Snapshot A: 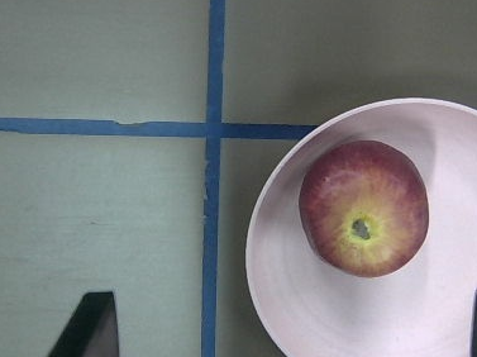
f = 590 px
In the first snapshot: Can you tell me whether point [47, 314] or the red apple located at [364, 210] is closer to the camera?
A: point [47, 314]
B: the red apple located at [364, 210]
B

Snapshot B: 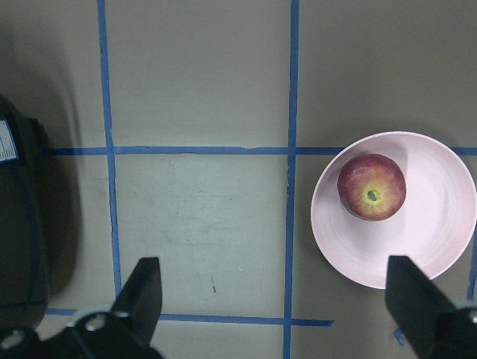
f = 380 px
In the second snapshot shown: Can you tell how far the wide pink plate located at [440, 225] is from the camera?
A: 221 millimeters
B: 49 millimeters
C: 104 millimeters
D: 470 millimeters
D

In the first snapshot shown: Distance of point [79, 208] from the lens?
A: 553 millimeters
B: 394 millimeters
B

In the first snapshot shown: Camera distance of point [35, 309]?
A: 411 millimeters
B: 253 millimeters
A

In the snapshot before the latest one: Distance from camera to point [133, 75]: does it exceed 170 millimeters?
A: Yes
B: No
A

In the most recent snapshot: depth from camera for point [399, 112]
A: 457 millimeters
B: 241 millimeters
A

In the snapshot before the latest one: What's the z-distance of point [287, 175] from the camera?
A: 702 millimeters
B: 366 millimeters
B

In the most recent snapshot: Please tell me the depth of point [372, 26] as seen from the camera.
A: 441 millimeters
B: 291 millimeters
A

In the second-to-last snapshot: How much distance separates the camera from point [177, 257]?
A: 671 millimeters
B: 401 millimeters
B

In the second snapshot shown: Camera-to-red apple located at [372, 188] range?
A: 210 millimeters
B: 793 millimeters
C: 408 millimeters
C

